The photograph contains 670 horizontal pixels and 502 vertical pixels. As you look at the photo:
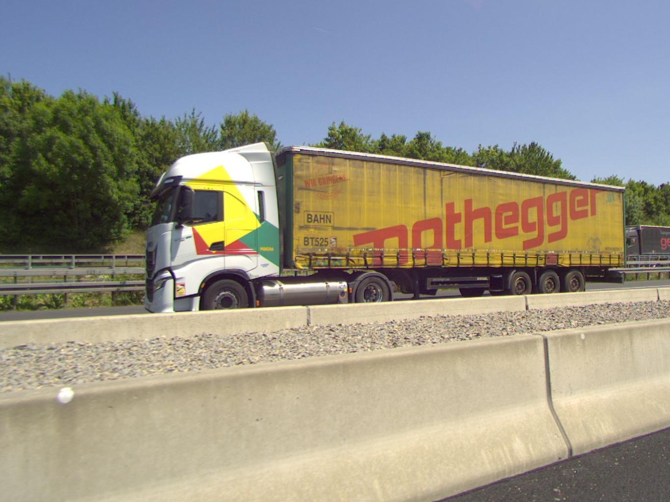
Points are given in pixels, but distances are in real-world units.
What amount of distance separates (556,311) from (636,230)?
14.7 m

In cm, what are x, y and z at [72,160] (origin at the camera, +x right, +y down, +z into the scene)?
(-1633, -544, 3119)

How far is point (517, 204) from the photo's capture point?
15.1 metres

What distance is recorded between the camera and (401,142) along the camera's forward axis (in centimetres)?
5394

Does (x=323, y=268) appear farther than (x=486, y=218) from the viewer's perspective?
No

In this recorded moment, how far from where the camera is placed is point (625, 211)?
1784 cm

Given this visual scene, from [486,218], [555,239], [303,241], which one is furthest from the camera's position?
[555,239]

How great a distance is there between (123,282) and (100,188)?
19.0 metres

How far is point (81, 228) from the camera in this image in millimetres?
34459

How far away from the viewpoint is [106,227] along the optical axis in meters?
36.0

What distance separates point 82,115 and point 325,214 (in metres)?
26.6

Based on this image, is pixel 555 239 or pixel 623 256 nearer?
pixel 555 239

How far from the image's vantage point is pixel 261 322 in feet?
16.9

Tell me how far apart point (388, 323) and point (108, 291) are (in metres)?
13.9

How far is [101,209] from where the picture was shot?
34.1m

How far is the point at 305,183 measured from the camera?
1184 cm

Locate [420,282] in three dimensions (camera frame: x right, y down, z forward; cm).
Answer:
(239, 83, 1336)

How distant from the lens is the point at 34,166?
31.1m

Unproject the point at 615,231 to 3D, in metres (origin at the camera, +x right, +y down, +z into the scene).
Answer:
(10.53, -0.69, 17.54)

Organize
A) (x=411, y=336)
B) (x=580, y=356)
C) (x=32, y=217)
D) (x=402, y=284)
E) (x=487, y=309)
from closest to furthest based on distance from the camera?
(x=580, y=356) < (x=411, y=336) < (x=487, y=309) < (x=402, y=284) < (x=32, y=217)

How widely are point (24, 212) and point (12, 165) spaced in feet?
10.6

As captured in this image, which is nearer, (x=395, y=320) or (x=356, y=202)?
(x=395, y=320)

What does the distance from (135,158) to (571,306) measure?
37600mm
